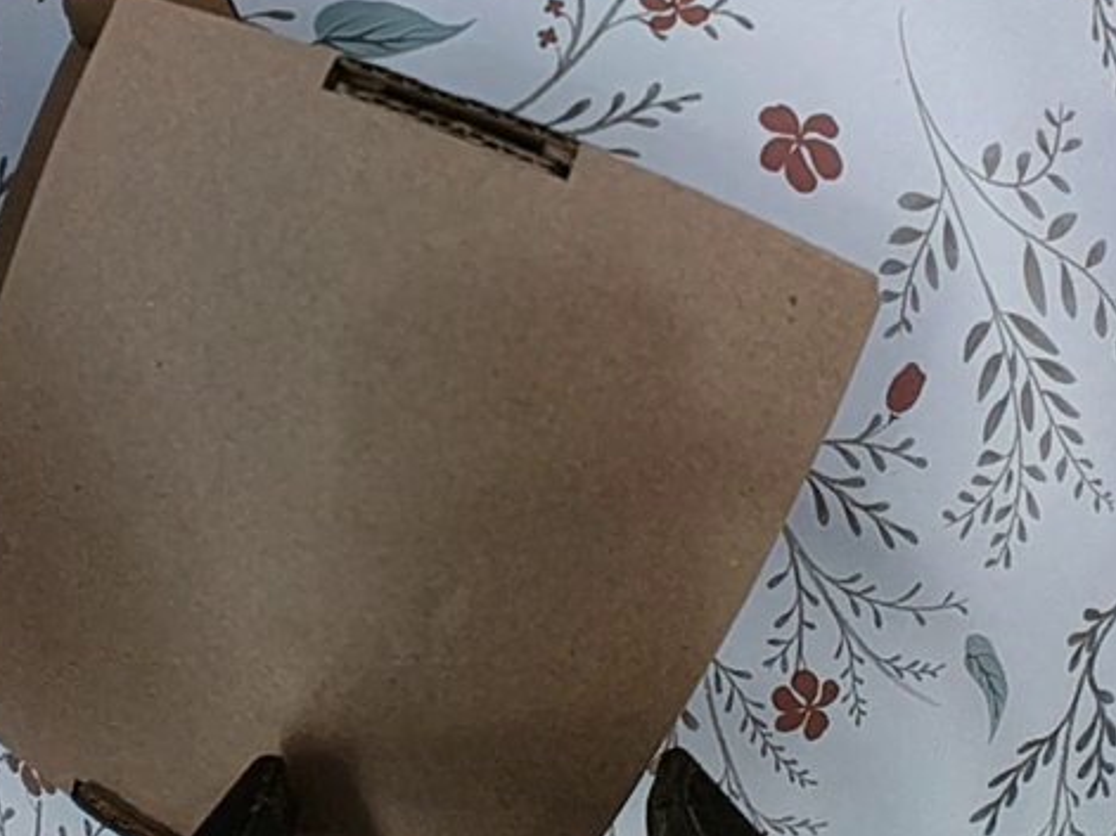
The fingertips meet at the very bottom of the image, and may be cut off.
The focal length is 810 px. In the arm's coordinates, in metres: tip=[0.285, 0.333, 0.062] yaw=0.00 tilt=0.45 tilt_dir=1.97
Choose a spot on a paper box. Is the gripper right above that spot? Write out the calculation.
Paper box: pixel (387, 422)
Going straight down, the gripper lands at: (470, 793)
Error right in the picture ≈ -0.007 m
Error up in the picture ≈ 0.048 m
Picture right, in the arm's axes = (cos(yaw), sin(yaw)) = (cos(0.00), sin(0.00)) = (1.000, 0.000)
Picture up, in the arm's axes = (-sin(yaw), cos(yaw)) = (0.000, 1.000)
Move = error right × picture right + error up × picture up = -0.007 × (1.000, 0.000) + 0.048 × (0.000, 1.000) = (-0.007, 0.048) m
Target = tip + move = (0.285, 0.333) + (-0.007, 0.048) = (0.278, 0.381) m
Length of the move = √((-0.007)² + 0.048²) = 0.049 m
Lined up (within 0.02 m)? 0.049 ≥ 0.02, so no
